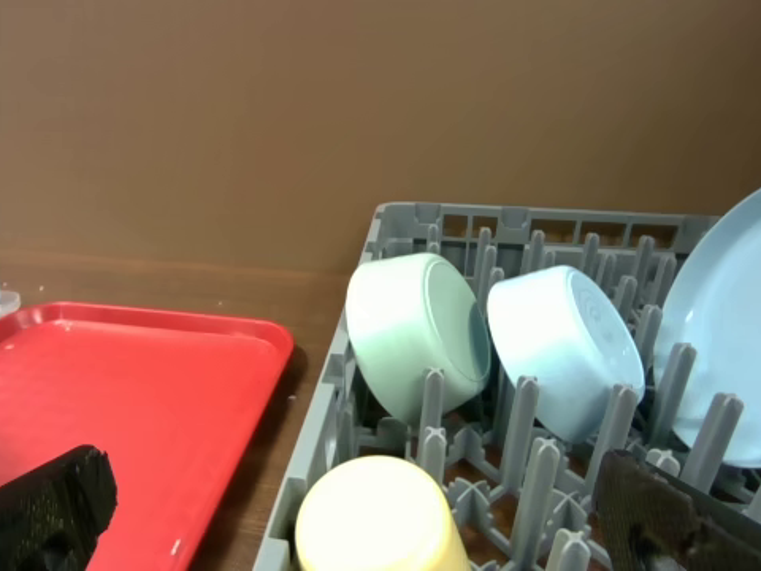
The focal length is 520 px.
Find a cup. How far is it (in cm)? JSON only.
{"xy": [381, 508], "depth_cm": 18.8}
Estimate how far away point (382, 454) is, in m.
0.357
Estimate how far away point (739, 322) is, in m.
0.349
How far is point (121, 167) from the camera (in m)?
0.640
